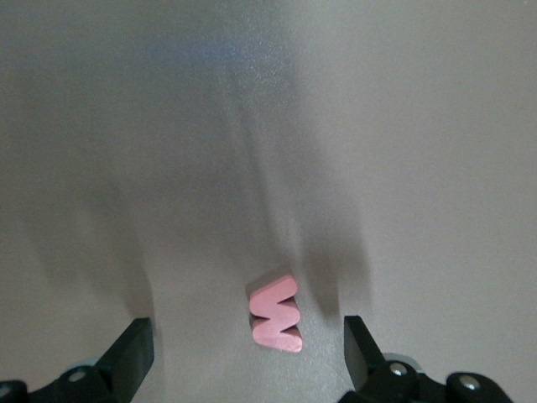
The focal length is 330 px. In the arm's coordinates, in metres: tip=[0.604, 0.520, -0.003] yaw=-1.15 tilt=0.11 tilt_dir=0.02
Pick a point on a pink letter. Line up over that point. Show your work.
Pink letter: at (277, 314)
Where the gripper would land: (248, 321)
Gap right in the picture ~ 0.013 m
Gap up in the picture ~ 0.007 m
Picture right, in the arm's axes = (cos(yaw), sin(yaw)) = (cos(-1.15), sin(-1.15)) = (0.408, -0.913)
Picture up, in the arm's axes = (-sin(yaw), cos(yaw)) = (0.913, 0.408)
Move = gap right * picture right + gap up * picture up = 0.013 * (0.408, -0.913) + 0.007 * (0.913, 0.408) = (0.012, -0.009) m
Target = tip + move = (0.604, 0.520) + (0.012, -0.009) = (0.616, 0.511) m
Length of the move = sqrt(0.012**2 + (-0.009)**2) = 0.015 m
Lined up already (within 0.02 m)? 0.015 < 0.02, so yes
